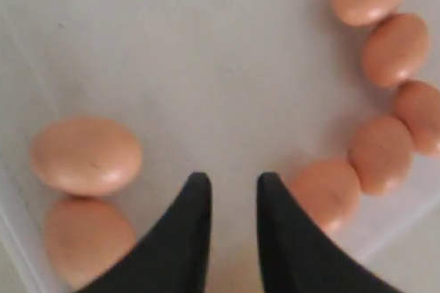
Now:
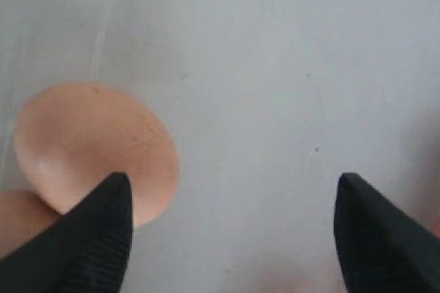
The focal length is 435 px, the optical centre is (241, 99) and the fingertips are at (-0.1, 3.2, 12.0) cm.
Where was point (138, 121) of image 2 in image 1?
[91, 124]
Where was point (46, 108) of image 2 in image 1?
[37, 146]
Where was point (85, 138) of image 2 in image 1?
[67, 149]
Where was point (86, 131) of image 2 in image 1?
[65, 145]
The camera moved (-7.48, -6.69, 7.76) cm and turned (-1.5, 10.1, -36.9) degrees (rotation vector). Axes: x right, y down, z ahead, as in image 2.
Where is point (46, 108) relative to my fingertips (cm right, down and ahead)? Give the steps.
Same point in image 1: (37, 146)
Lens distortion: small
Corrected for the turn = (37, 146) rotated by (1.5, -10.1, 36.9) degrees = (-43, -32)
Shift in y = -32 - 108 = -140 px
Pixels from centre = -32 - 99 = -131 px
Depth = (focal length * move down - pixels from centre * move ahead) / shift = (435 * (-6.69) - (-131) * 7.76) / (-140) = (-2910.15 - (-1016.56)) / (-140) = -1893.59 / (-140) = 13.5 cm
Right of the camera = (x - centre x) * depth / focal length = (46 - 241) * 13.5 / 435 = -6.1 cm
Down from the camera = (y - centre y) * depth / focal length = (108 - 99) * 13.5 / 435 = 0.3 cm
From the fingertips = (right, down, depth) - fingertips = (-6.1, 0.3, 13.5) - (-0.1, 3.2, 12.0) = (-6.0, -2.9, 1.5) cm
Would closing now pinch that exact spot? no
